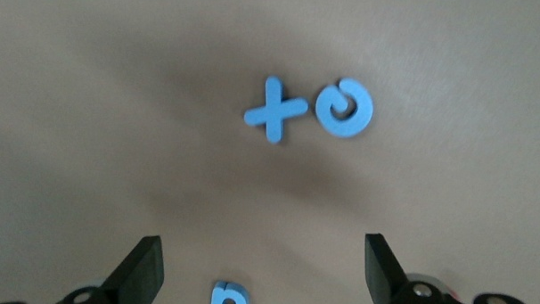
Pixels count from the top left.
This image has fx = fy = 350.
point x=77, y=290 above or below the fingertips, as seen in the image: below
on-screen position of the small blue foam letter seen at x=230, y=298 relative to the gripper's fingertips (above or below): below
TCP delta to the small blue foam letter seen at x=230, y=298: left 26 mm, then down 68 mm, then forward 55 mm
